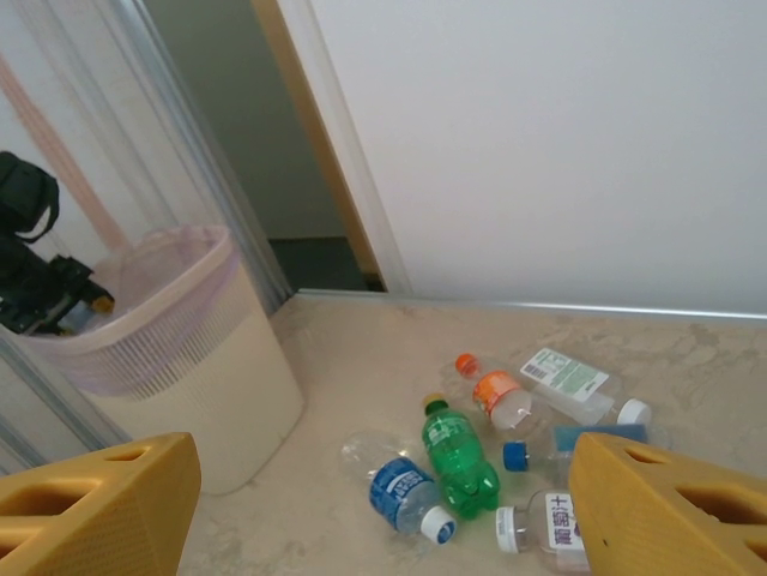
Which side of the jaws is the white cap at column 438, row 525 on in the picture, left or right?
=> Right.
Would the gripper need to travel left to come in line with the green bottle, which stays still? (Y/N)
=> N.
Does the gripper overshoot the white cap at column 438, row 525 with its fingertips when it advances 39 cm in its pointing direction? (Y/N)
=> Y.
